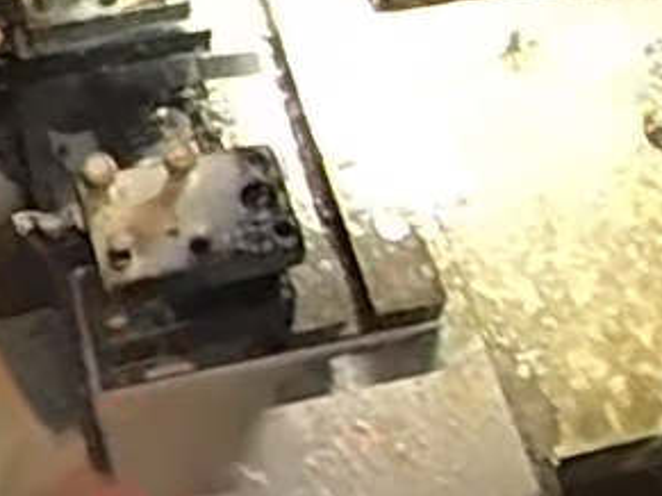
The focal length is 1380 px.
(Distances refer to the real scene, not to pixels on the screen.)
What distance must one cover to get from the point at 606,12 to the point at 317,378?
374 millimetres

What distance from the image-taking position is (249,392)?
686mm

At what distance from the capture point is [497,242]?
820 mm

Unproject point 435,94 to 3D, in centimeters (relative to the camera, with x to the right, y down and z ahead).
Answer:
(6.5, -9.6, 86.6)

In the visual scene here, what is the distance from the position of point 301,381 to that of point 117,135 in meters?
0.16

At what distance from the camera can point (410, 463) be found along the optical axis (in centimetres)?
68.5

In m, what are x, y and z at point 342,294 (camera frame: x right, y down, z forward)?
(0.006, 0.024, 0.702)

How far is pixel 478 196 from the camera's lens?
0.85 metres

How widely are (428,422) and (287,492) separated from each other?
0.259ft

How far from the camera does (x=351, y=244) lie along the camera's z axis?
716mm

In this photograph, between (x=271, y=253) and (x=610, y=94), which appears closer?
(x=271, y=253)

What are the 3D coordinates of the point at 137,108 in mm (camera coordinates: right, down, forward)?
(-101, -73, 722)

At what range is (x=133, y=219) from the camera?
601 mm

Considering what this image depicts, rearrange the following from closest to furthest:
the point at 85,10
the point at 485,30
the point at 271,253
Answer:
the point at 271,253 → the point at 85,10 → the point at 485,30

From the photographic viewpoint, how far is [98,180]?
0.60 meters

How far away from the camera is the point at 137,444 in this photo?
708mm

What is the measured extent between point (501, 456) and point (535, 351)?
0.356ft

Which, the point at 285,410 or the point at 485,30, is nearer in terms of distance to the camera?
the point at 285,410

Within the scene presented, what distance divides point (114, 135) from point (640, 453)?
1.106ft

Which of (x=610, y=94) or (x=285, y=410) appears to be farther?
(x=610, y=94)

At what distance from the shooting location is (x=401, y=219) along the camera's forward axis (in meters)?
0.72

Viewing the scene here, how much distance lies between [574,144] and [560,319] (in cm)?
11.9

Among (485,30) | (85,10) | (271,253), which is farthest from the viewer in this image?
(485,30)
